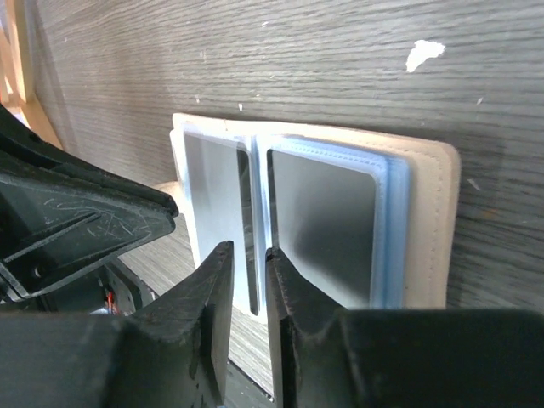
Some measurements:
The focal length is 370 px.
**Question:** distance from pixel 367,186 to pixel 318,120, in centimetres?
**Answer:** 3.3 centimetres

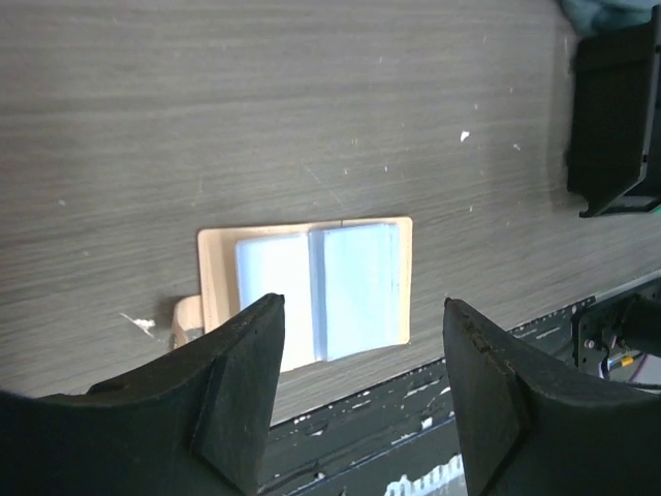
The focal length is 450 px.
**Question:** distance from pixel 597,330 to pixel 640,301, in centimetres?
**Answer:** 6.6 centimetres

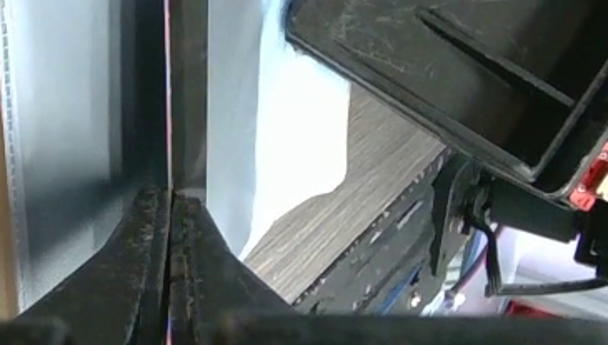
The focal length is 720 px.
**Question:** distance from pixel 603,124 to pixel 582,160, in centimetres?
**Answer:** 1.1 centimetres

